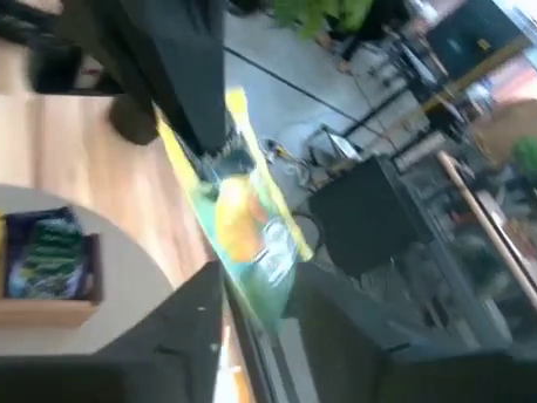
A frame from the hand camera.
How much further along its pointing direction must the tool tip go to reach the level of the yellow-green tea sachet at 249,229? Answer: 1.7 centimeters
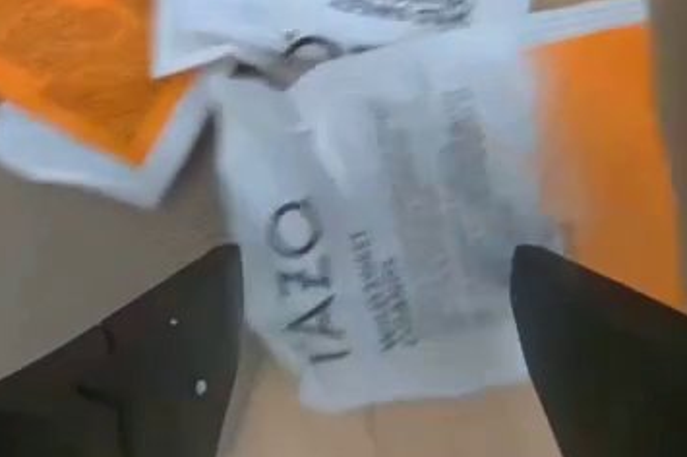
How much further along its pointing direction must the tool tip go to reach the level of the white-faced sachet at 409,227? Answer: 0.7 centimeters
